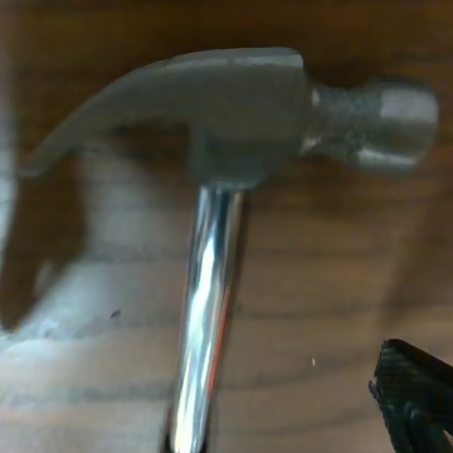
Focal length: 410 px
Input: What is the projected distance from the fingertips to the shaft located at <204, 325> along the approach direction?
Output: 8 millimeters
